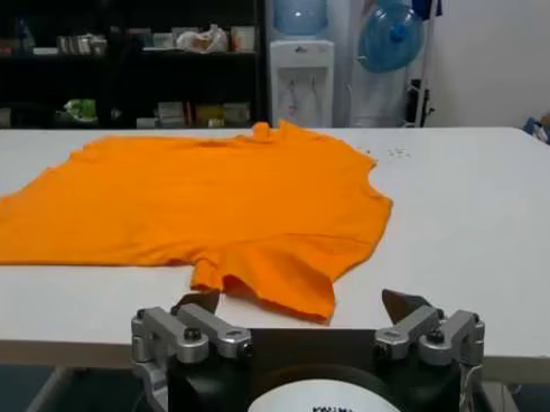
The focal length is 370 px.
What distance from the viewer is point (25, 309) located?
13.15 inches

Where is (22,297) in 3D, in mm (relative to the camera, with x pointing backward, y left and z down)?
(-350, 238, 86)

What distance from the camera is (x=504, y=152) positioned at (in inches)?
25.10

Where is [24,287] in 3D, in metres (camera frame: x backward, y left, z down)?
(-0.363, 0.246, 0.080)

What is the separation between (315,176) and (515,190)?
0.286 meters

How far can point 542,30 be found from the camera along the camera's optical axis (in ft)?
6.231

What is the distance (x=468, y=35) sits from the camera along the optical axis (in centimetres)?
193.3

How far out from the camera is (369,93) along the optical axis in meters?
2.109

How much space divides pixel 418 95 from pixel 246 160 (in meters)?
1.572

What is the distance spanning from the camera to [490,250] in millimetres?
389

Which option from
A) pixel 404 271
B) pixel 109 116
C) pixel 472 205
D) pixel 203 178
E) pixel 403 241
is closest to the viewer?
pixel 404 271

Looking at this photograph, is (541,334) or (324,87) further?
(324,87)

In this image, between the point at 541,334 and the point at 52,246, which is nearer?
the point at 541,334

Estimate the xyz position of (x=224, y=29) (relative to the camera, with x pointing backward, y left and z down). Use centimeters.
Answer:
(-195.7, 26.8, -93.9)

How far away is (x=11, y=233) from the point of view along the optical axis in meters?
0.448

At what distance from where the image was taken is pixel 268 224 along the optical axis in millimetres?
448

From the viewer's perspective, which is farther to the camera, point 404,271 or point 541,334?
point 404,271

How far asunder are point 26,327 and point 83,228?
0.160 metres

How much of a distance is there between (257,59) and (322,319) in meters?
1.684

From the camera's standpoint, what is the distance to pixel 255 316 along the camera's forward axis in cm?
31.6

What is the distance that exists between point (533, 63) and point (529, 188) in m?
1.964

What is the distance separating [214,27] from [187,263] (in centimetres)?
158.1

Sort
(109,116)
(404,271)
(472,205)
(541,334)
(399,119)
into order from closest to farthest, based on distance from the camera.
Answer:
(541,334), (404,271), (472,205), (109,116), (399,119)
